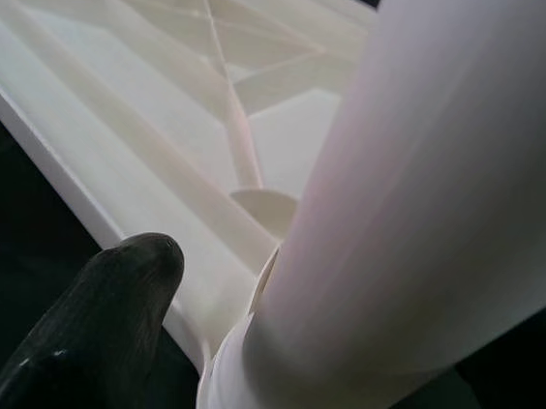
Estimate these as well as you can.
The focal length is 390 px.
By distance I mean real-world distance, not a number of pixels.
the spot at column 151, row 274 / the spot at column 345, row 369 distance ... 4 cm
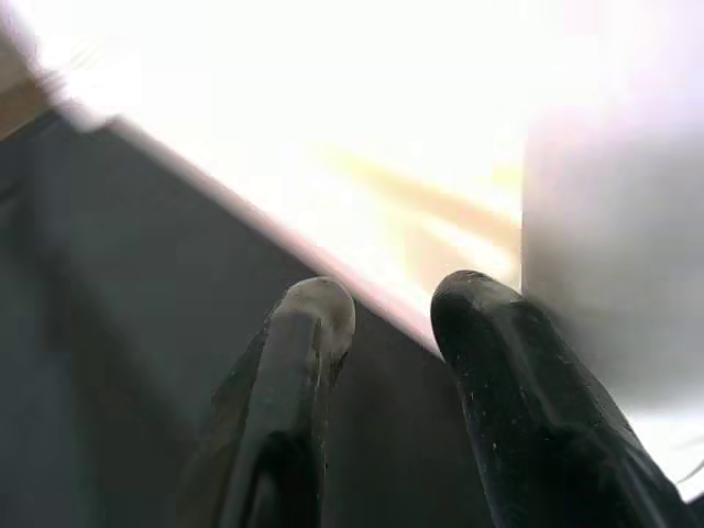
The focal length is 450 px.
the spot at column 541, row 387 / the spot at column 463, row 323 distance ... 2 cm
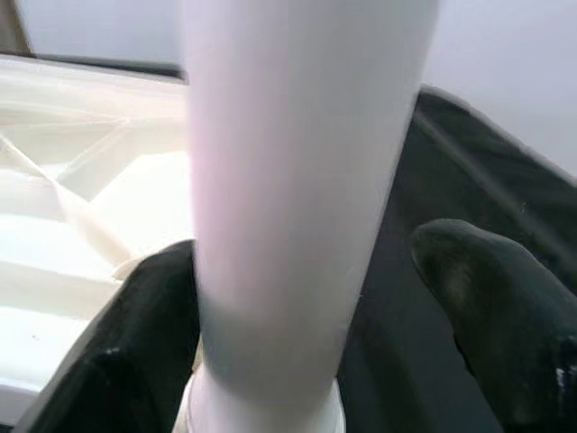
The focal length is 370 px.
the spot at column 336, row 298 / the spot at column 352, row 296 distance ... 1 cm
